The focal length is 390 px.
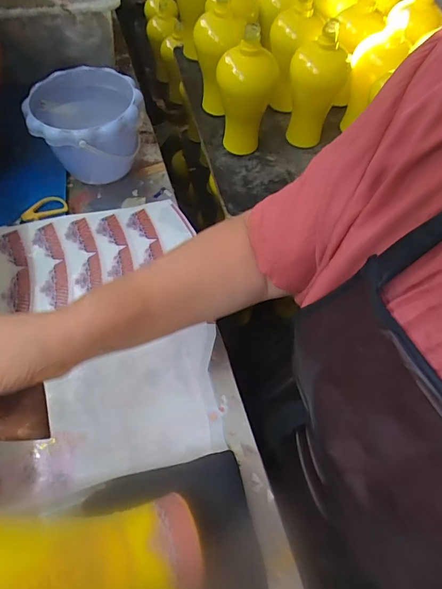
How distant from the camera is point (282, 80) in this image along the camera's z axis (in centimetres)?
66.1

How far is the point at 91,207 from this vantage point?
22.99 inches

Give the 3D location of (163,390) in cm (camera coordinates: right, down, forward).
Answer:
(-6.6, 10.9, 44.1)

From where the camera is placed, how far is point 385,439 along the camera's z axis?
0.258 metres

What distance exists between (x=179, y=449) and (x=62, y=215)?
36.7 centimetres

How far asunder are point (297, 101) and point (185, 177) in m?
0.647

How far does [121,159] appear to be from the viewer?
1.815 feet

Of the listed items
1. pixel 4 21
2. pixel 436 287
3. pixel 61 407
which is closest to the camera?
pixel 436 287

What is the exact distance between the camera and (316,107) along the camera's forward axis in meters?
0.689

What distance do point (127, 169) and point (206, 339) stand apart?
0.305 metres

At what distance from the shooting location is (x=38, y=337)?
27.5 cm

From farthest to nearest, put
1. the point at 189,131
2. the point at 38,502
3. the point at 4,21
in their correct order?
the point at 189,131 > the point at 4,21 > the point at 38,502

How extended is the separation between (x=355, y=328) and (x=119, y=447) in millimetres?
283

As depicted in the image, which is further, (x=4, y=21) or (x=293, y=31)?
(x=293, y=31)

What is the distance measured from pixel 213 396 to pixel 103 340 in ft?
0.560

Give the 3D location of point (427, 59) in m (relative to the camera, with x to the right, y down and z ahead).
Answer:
(0.118, -0.135, 0.221)

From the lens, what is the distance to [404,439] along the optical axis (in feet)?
0.812

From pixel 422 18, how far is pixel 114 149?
2.191 feet

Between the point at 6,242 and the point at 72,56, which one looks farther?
the point at 72,56

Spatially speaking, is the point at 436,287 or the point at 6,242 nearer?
the point at 436,287

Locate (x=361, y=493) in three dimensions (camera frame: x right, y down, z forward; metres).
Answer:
(0.102, 0.145, 0.282)

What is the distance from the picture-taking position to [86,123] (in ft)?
1.991

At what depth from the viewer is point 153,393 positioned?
0.438 meters
